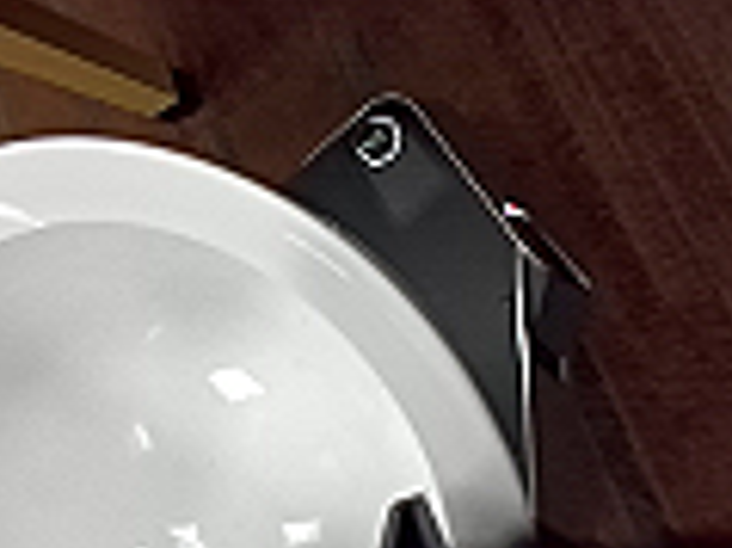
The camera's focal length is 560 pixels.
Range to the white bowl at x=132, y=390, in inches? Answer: 7.0in
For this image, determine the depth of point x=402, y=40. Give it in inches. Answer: 35.4in
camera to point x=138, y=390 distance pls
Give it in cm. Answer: 17.7cm
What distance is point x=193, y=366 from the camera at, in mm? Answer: 175mm
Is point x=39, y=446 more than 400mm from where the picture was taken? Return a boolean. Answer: false
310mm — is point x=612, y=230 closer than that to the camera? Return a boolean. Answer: false
